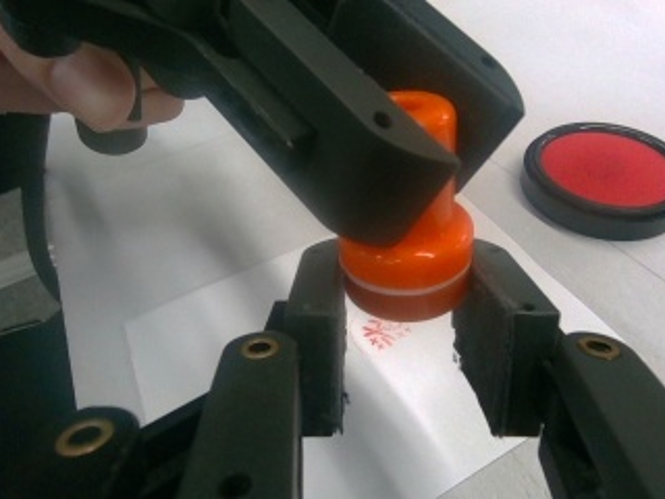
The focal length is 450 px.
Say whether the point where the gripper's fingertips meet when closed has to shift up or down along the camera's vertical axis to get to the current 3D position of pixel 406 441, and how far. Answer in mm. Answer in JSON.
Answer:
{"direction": "down", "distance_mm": 50}

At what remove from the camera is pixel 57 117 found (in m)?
0.288

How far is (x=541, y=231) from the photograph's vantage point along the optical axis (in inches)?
7.17

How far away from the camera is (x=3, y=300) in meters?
1.059

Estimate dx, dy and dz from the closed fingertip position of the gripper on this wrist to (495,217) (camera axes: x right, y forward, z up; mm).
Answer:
(54, 79, 20)

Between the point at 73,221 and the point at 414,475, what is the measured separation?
0.188 metres

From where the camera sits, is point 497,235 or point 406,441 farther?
point 497,235

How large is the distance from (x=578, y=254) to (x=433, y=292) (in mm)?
122

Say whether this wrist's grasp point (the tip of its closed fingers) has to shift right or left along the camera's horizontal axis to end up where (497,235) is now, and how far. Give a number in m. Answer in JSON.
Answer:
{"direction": "right", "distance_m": 0.053}

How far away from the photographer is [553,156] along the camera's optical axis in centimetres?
19.7

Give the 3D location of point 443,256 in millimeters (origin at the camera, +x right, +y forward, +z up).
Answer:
(19, 77, -1)

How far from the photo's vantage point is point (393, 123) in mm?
79

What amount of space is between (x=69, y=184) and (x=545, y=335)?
0.244 metres

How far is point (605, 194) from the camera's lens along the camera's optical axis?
0.578 feet

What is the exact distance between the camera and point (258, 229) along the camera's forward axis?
0.662 ft

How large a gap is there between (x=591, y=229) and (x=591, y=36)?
204 millimetres

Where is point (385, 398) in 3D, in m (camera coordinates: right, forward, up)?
(0.017, 0.141, -0.047)

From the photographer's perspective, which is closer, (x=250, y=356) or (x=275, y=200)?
(x=250, y=356)

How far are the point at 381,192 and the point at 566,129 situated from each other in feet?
0.551

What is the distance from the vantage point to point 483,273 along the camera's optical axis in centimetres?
8.3

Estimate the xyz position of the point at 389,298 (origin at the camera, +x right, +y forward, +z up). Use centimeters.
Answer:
(1.0, 7.9, -0.9)

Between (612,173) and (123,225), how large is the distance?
0.217 metres

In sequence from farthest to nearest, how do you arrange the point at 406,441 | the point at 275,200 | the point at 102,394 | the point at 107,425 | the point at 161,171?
1. the point at 161,171
2. the point at 275,200
3. the point at 102,394
4. the point at 406,441
5. the point at 107,425

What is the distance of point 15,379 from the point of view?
26.5cm

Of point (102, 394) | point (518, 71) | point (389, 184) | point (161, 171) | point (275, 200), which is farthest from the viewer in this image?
point (518, 71)

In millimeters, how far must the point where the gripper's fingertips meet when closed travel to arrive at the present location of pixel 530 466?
68
